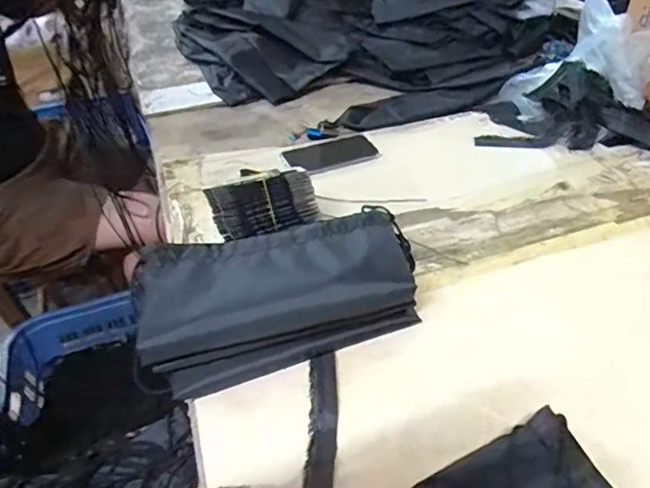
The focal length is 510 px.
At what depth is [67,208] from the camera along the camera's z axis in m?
0.949

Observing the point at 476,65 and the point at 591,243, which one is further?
the point at 476,65

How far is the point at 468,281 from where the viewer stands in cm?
60.4

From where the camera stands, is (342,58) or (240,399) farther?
(342,58)

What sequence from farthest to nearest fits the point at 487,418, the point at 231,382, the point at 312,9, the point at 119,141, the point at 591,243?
the point at 119,141, the point at 312,9, the point at 591,243, the point at 231,382, the point at 487,418

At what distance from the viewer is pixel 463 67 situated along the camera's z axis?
105.1 cm

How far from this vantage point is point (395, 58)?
1060 millimetres

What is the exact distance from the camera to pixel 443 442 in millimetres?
463

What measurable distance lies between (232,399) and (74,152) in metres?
0.928

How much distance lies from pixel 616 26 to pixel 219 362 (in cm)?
78.2

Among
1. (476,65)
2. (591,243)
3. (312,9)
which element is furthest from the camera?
(312,9)

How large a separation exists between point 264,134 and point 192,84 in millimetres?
240

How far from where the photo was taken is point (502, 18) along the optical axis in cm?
104.3

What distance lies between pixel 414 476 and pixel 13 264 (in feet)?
3.084

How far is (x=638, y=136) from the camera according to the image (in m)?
0.788

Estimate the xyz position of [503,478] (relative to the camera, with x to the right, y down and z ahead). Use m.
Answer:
(0.146, 0.191, 0.409)

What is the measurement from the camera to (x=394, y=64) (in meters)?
1.055

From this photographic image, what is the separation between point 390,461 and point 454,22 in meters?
0.919

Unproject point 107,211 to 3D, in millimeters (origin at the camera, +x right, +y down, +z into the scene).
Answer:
(-461, -70, 1132)

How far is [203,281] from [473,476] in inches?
12.38

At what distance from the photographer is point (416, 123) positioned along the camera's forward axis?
901 millimetres

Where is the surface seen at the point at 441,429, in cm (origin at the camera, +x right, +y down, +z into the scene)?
(10.8, 17.2, 47.0)

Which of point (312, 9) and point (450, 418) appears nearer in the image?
point (450, 418)
